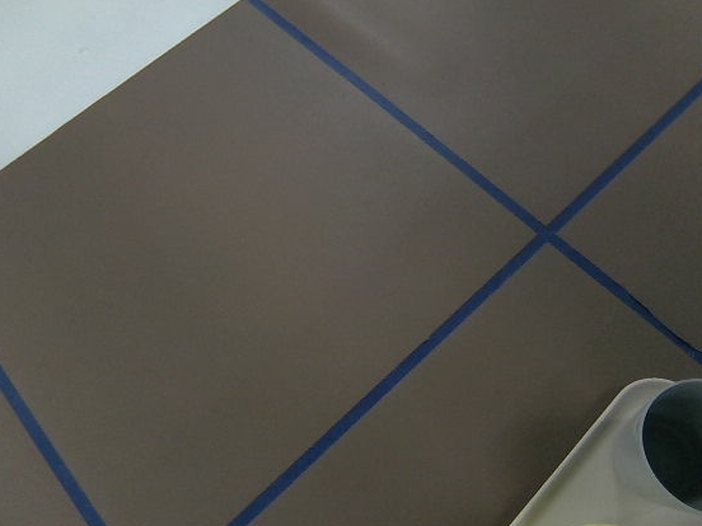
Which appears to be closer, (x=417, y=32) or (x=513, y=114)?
(x=513, y=114)

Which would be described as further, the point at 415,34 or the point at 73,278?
the point at 415,34

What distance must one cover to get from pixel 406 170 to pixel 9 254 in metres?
0.354

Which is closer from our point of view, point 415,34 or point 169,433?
point 169,433

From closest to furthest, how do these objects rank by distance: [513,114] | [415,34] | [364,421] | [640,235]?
[364,421], [640,235], [513,114], [415,34]

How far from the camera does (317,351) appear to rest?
0.458 m

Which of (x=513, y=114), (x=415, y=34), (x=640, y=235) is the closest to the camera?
(x=640, y=235)

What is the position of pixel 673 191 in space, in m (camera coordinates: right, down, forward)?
(0.265, -0.059, 0.487)

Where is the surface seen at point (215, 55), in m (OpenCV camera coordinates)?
(-0.133, -0.205, 0.589)

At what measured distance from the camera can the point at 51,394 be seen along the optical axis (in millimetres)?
461

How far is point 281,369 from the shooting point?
45.4 centimetres

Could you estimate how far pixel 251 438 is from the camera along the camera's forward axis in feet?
1.425

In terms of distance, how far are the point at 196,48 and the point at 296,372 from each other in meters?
0.349

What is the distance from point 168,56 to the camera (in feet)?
1.946

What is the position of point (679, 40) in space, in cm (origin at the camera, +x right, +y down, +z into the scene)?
(30.3, -20.6, 54.9)

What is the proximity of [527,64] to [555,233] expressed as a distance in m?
0.175

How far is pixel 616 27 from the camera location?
1.844 feet

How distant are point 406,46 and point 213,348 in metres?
0.338

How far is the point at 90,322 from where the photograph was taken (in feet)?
1.587

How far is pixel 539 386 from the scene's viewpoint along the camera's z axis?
432 millimetres

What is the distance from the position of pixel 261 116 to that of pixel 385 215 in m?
0.158

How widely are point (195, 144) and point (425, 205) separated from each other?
0.721 feet

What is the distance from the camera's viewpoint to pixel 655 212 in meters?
0.481
